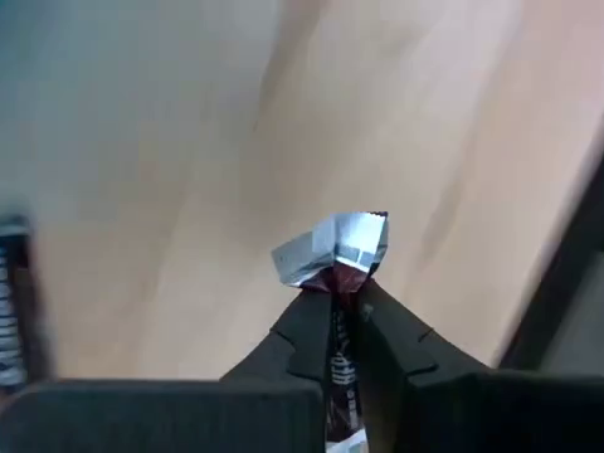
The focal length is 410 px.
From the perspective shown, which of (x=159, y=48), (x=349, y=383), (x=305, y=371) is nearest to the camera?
(x=305, y=371)

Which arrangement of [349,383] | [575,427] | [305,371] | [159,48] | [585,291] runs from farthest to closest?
[585,291]
[159,48]
[349,383]
[305,371]
[575,427]

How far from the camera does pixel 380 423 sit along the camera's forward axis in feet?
0.23

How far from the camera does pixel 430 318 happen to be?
161 mm

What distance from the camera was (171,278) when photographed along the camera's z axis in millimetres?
145

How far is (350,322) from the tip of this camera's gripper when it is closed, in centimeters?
2.1

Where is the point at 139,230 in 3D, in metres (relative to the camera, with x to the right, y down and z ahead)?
(-0.056, 0.002, 0.139)

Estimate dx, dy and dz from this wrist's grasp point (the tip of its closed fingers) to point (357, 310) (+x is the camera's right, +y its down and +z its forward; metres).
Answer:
(0.002, -0.002, -0.023)

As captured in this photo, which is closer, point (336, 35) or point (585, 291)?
point (336, 35)

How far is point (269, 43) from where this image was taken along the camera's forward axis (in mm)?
129

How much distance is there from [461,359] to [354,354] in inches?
1.07

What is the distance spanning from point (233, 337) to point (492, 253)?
4.11 inches

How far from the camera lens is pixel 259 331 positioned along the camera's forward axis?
0.15 meters

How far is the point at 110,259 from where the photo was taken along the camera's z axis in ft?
0.46

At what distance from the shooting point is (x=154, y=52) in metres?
0.13

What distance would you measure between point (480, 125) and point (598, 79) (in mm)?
46

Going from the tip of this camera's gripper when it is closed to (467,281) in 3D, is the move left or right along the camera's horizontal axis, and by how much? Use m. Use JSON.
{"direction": "right", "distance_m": 0.054}

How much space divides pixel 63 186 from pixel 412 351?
0.12 meters

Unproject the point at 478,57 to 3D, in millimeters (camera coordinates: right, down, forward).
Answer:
(60, -57, 137)

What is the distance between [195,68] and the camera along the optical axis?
0.13m

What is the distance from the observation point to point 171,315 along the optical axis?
0.487 ft

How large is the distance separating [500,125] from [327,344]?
11.4 centimetres

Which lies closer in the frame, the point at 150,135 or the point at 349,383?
the point at 349,383

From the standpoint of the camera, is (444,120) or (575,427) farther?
(444,120)

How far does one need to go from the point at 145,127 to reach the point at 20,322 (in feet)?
0.27

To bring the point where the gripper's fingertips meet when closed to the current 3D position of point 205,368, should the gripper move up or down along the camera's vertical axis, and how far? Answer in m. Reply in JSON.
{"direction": "down", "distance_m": 0.034}

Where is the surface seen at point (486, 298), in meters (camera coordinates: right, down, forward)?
(0.073, 0.029, 0.161)
